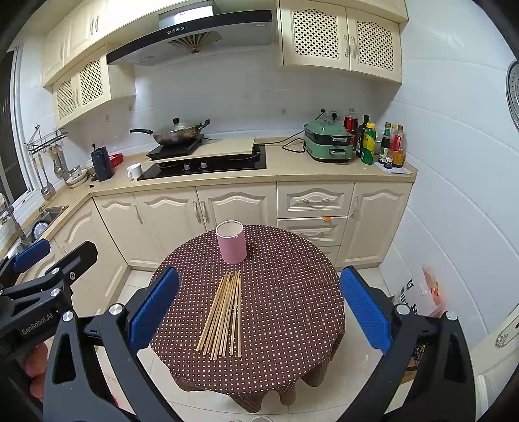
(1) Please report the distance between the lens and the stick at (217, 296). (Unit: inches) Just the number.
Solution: 19.3
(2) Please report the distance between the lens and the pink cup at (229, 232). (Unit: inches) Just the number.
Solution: 23.7
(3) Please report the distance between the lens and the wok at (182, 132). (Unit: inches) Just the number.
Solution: 39.0
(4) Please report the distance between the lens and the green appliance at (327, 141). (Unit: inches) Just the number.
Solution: 37.2
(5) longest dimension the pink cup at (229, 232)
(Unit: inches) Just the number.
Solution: 5.2
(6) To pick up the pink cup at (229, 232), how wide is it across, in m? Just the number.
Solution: 0.077
